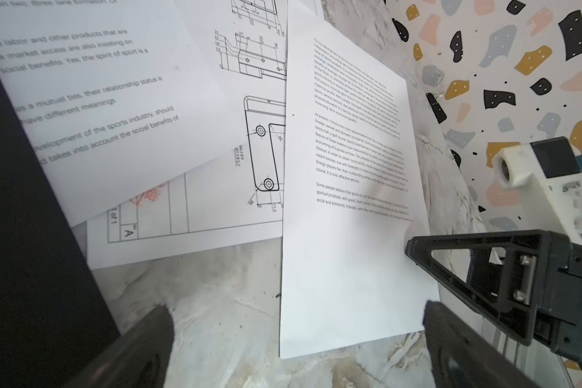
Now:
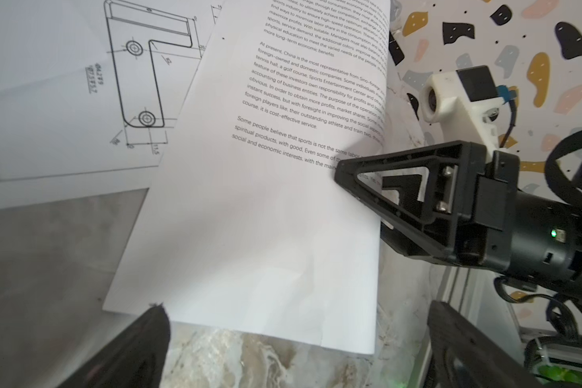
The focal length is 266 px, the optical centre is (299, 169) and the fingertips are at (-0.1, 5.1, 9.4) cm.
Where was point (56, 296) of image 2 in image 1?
[217, 321]
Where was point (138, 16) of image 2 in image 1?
[263, 107]
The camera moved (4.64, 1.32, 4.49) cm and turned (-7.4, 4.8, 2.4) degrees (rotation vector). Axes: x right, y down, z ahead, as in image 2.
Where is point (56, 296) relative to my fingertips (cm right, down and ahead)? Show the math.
Same point in image 1: (217, 321)
Lens distortion: small
Without the rotation = (217, 321) rotated by (7.4, -4.8, -2.4) degrees = (204, 285)
Parallax in x = 204 − 56 = 148 px
Pixels from centre = 204 − 299 = -95 px
Depth = (focal length × move right − pixels from centre × move ahead) ÷ parallax = (266 × 4.64 − (-95) × 4.49) ÷ 148 = (1234.24 − (-426.55)) ÷ 148 = 1660.79 ÷ 148 = 11.2 cm
Right of the camera ≈ -10.3 cm
Down from the camera ≈ 5.0 cm
Offset = (right, down, depth) − fingertips = (-10.3, 5.0, 11.2) − (-0.1, 5.1, 9.4) = (-10.2, -0.1, 1.8) cm
If I closed now, would that point be between the fingertips? no
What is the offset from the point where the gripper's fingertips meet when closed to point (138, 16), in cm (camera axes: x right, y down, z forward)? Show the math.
Same point in image 1: (263, 107)
Lens distortion: small
Without the rotation = (263, 107) rotated by (7.4, -4.8, -2.4) degrees = (235, 70)
Parallax in x = 235 − 138 = 97 px
Pixels from centre = 235 − 299 = -64 px
Depth = (focal length × move right − pixels from centre × move ahead) ÷ parallax = (266 × 4.64 − (-64) × 4.49) ÷ 97 = (1234.24 − (-287.36)) ÷ 97 = 1521.6 ÷ 97 = 15.7 cm
Right of the camera ≈ -9.5 cm
Down from the camera ≈ -8.4 cm
Offset = (right, down, depth) − fingertips = (-9.5, -8.4, 15.7) − (-0.1, 5.1, 9.4) = (-9.4, -13.5, 6.3) cm
If I closed now, would that point be between the fingertips? no
